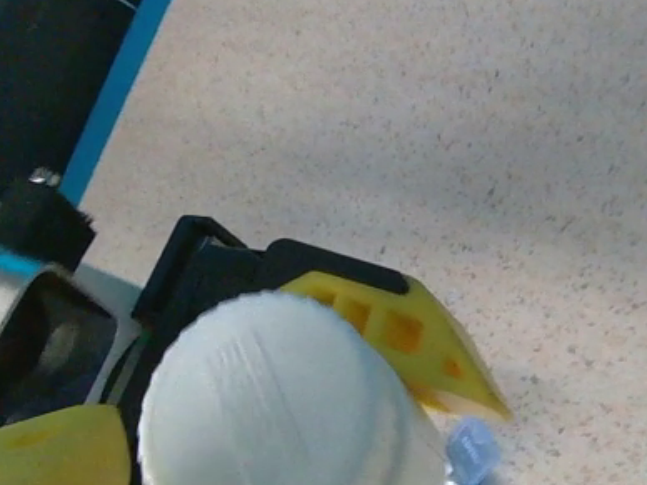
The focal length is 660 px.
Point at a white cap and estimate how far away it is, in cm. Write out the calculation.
Pixel: (274, 425)
Edge pixels: (142, 406), (401, 445)
Apparent size = sqrt((401 - 142)**2 + (445 - 406)**2) = 262 px
Physical size ~ 4.4 cm
Depth = focal length * physical size / apparent size = 660 * 4.4 / 262 = 11.1 cm
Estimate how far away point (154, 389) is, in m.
0.111
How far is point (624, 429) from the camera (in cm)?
32.6
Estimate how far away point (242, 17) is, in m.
0.628
